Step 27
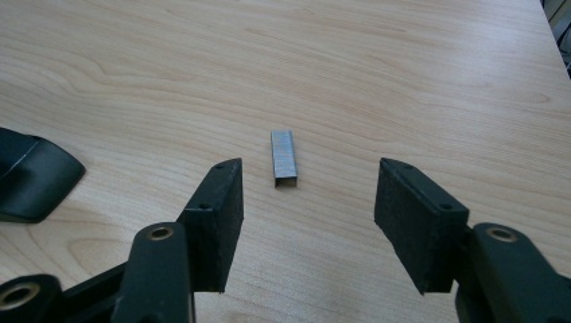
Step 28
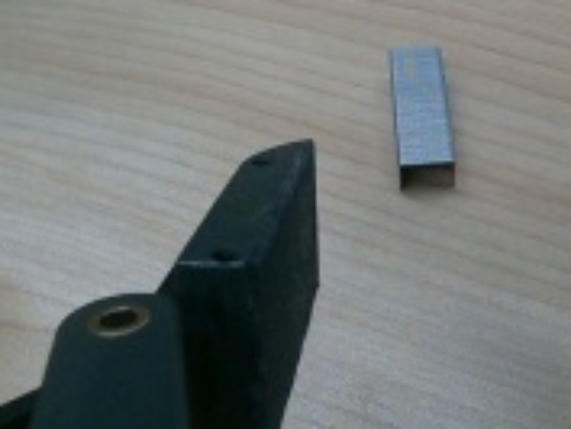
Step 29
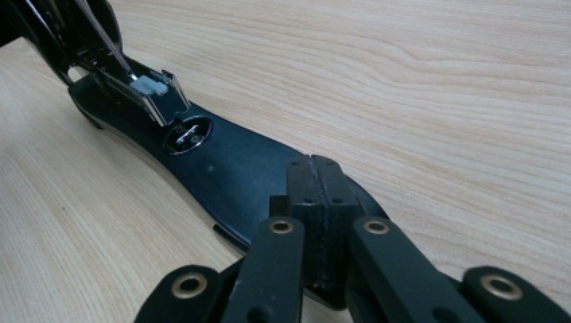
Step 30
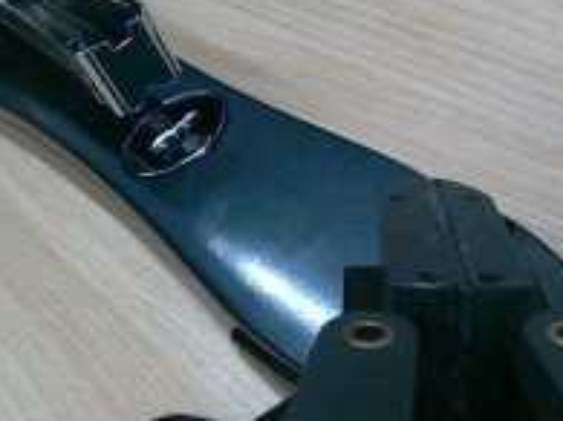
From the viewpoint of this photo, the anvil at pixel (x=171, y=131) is 0.158 m away.
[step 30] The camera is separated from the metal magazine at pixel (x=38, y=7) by 0.170 m.
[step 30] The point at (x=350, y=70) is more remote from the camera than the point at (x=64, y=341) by 0.028 m.
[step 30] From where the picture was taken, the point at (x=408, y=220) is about 0.084 m away.
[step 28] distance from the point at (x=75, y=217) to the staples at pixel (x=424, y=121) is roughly 0.081 m
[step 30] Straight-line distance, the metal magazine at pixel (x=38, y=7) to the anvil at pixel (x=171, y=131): 0.050 m.
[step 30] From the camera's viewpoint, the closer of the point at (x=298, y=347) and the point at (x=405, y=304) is the point at (x=405, y=304).
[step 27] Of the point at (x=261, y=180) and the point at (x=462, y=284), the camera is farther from the point at (x=261, y=180).
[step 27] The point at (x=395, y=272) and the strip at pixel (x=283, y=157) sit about 0.083 m from each other.
